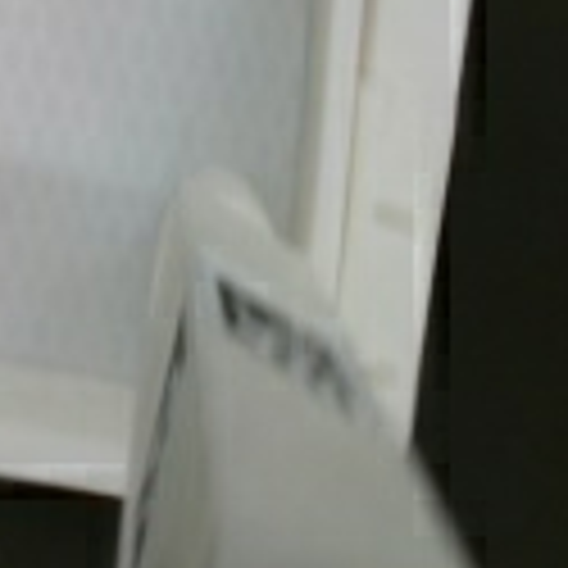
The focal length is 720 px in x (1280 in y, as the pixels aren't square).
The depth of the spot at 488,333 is 7.9 inches.
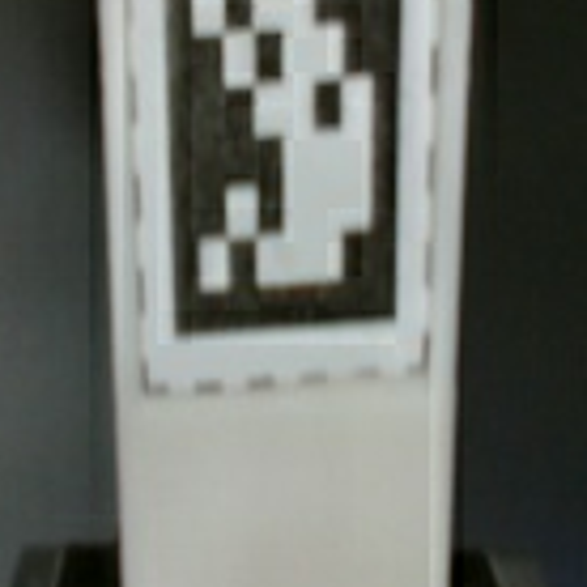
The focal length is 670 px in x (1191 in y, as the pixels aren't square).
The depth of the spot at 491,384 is 5.5 inches.
